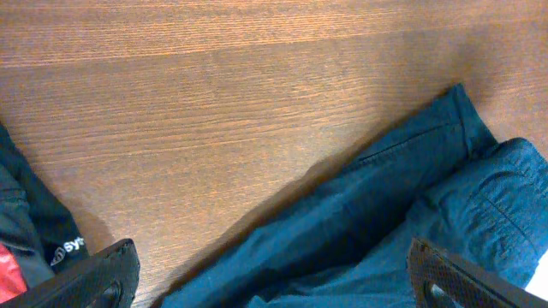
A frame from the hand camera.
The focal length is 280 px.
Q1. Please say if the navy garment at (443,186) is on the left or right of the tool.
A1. Right

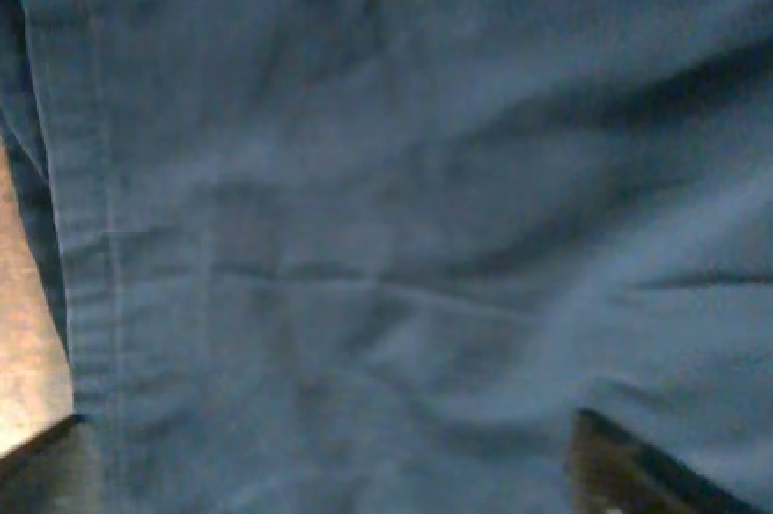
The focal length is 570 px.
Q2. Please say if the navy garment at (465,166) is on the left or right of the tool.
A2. Right

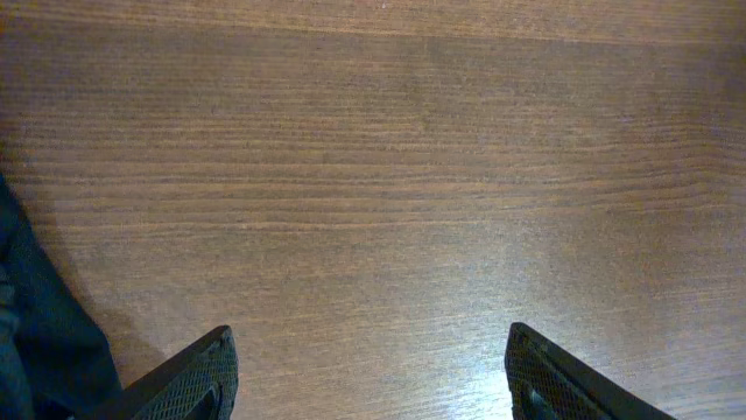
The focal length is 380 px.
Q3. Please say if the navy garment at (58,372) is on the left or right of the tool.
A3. Left

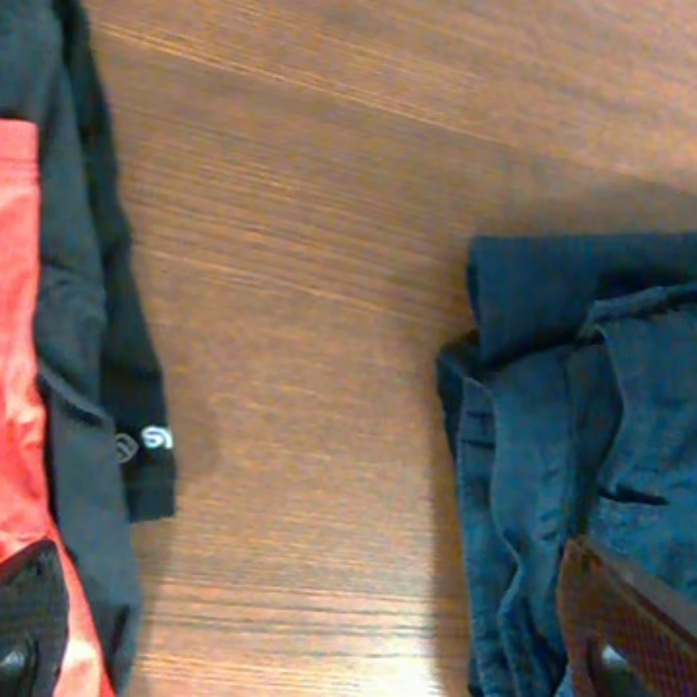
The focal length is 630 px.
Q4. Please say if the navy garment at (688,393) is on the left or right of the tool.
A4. Right

